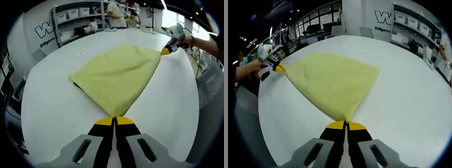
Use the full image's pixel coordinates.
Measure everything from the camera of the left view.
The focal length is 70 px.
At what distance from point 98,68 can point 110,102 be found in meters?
0.126

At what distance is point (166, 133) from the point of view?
98mm

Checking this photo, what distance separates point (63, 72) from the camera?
0.263m

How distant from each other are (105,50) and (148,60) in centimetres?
22.3

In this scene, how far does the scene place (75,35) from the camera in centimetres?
162.1

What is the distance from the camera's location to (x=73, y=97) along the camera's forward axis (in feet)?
0.578

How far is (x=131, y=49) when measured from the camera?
33.6cm

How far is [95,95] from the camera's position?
0.160 m

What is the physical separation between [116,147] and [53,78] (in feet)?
1.098

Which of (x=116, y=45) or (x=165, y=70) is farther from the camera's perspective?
(x=116, y=45)

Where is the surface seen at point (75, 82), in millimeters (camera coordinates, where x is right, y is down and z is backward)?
(-114, -5, -202)

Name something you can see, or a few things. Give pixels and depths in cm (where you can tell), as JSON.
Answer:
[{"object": "pale yellow fabric garment", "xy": [117, 75], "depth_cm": 19.8}, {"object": "white round table", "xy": [49, 102]}]

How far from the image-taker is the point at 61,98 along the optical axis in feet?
0.566

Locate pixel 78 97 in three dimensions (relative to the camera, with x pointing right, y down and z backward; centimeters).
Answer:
(-9.1, 3.4, -17.6)

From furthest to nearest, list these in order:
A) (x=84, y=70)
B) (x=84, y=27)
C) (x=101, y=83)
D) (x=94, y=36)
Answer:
(x=84, y=27) → (x=94, y=36) → (x=84, y=70) → (x=101, y=83)

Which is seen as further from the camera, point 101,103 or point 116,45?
point 116,45

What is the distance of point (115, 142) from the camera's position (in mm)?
101

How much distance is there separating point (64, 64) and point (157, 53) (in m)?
0.481
